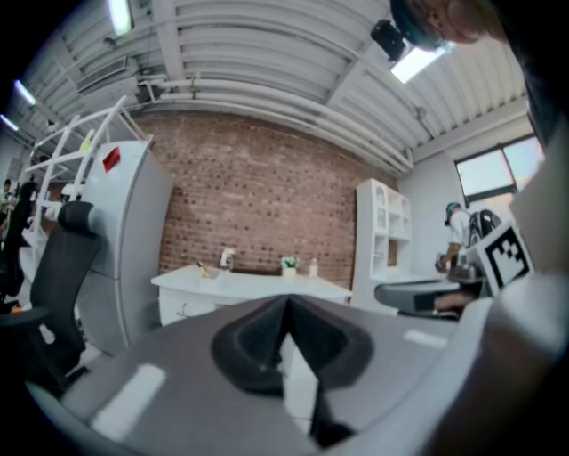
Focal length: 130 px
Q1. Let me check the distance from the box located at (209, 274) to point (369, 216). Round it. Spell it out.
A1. One hundred sixty centimetres

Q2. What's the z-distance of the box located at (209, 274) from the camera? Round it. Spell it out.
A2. Sixty-five centimetres

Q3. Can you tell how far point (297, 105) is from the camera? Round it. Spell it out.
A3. One hundred twenty-five centimetres

